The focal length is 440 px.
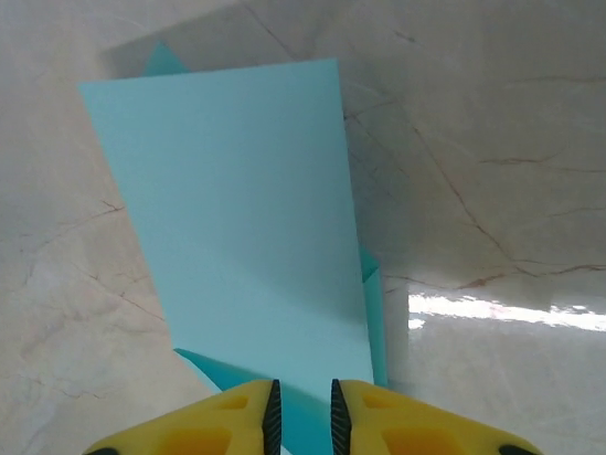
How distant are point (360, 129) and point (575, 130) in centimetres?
4.6

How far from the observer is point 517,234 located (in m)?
0.101

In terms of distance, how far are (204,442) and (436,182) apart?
7.6cm

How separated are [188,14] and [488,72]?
0.263ft

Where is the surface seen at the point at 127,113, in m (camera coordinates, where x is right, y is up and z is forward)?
(-0.053, 0.035, 0.131)

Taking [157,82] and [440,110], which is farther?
[157,82]

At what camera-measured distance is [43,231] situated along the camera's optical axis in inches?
7.36

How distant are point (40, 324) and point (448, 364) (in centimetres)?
20.1

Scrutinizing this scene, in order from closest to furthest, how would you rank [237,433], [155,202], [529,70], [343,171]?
[237,433] < [529,70] < [343,171] < [155,202]

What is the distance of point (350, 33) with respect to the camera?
10.3 centimetres

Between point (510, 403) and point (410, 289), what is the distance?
41mm

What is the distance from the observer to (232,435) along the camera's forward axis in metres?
0.066

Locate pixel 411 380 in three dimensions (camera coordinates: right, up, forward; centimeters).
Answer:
(3.2, -4.6, 12.9)

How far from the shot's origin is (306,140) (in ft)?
0.364

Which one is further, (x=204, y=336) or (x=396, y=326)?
(x=204, y=336)

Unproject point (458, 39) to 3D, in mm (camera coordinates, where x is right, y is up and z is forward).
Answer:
(33, 40, 93)

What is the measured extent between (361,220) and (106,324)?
0.134 m

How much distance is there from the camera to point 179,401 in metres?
0.186

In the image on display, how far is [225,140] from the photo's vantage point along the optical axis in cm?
12.1

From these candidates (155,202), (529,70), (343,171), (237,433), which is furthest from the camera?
(155,202)

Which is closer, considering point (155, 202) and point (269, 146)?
point (269, 146)

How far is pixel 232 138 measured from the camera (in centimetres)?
11.9

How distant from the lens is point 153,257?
15.5 cm
